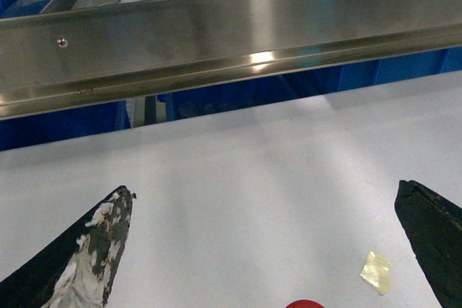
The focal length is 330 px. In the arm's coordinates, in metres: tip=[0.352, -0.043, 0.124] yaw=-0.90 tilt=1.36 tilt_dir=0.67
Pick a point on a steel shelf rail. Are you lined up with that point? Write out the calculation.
Steel shelf rail: pixel (41, 63)
Going straight down, the gripper lands: below the image
Error right in the image ~ -0.194 m
Error up in the image ~ 0.203 m
Image right, in the arm's axes = (cos(yaw), sin(yaw)) = (cos(-0.90), sin(-0.90)) = (0.622, -0.783)
Image up, in the arm's axes = (-sin(yaw), cos(yaw)) = (0.783, 0.622)
Move = error right * image right + error up * image up = -0.194 * (0.622, -0.783) + 0.203 * (0.783, 0.622) = (0.038, 0.278) m
Goal = tip + move = (0.352, -0.043) + (0.038, 0.278) = (0.390, 0.235) m
Length of the move = sqrt(0.038**2 + 0.278**2) = 0.281 m
Lined up (within 0.02 m)? 0.281 >= 0.02, so no
